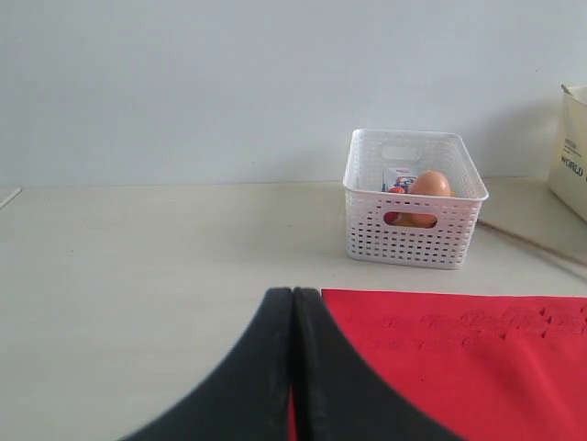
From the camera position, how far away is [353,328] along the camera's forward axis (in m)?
0.408

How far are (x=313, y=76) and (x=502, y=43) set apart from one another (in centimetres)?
25.7

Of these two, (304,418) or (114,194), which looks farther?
(114,194)

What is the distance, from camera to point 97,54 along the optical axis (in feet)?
1.914

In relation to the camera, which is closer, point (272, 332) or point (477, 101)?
point (272, 332)

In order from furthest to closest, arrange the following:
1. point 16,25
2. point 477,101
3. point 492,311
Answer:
point 477,101 → point 16,25 → point 492,311

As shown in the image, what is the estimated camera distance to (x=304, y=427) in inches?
2.94

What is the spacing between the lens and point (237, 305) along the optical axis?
1.443ft

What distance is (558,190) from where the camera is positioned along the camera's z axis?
0.644m

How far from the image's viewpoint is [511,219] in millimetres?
595

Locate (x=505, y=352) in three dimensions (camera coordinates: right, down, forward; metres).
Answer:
(0.179, 0.127, 0.382)

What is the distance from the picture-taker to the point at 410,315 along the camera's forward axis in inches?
16.69

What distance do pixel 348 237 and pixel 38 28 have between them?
457 millimetres

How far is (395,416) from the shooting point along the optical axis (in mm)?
64

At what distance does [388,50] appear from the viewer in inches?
23.88

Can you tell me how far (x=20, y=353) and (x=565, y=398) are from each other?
436mm

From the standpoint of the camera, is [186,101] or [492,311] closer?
[492,311]

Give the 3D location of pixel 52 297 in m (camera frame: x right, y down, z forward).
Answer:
(-0.237, 0.096, 0.452)

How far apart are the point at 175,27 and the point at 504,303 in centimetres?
49.3

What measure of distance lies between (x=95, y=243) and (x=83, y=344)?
0.555ft

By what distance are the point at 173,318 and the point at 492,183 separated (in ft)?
1.687

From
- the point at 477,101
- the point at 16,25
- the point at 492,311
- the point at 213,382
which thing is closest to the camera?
the point at 213,382

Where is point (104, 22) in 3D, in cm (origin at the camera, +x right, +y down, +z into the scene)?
(-23.2, -22.0, 56.5)
